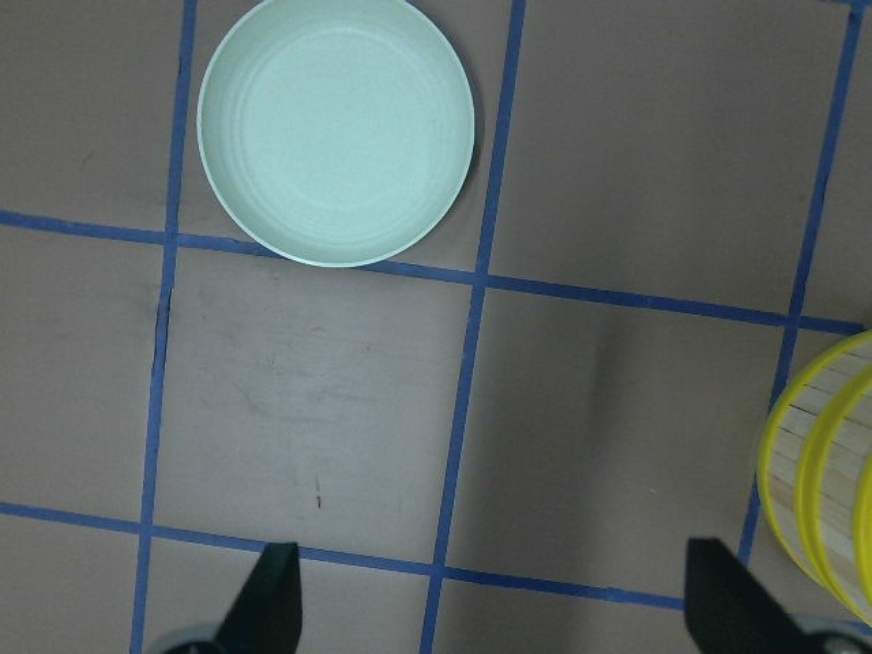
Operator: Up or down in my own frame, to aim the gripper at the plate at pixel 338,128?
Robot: The gripper should go up.
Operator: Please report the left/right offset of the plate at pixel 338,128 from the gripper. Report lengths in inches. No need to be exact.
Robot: Looks like 3 in left.
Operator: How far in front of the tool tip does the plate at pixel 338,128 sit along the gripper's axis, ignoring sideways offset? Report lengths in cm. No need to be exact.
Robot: 33 cm or so.
